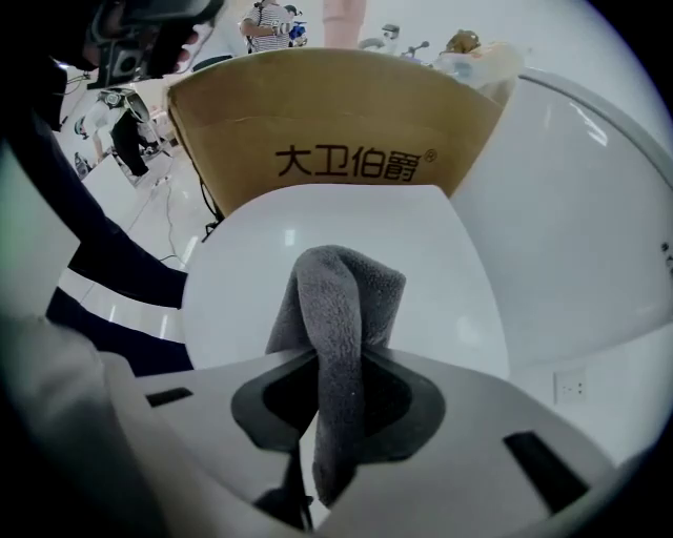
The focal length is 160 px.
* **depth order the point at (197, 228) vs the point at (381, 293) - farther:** the point at (197, 228)
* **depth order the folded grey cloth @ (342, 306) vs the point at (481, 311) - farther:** the point at (481, 311)
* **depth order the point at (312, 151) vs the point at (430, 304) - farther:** the point at (312, 151)
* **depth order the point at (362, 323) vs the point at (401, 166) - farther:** the point at (401, 166)
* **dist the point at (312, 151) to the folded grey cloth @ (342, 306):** 351 mm
